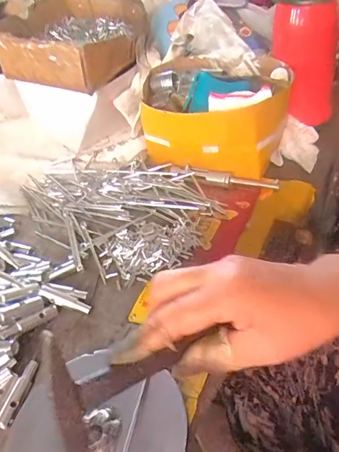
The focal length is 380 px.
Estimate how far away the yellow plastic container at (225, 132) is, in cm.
48.7
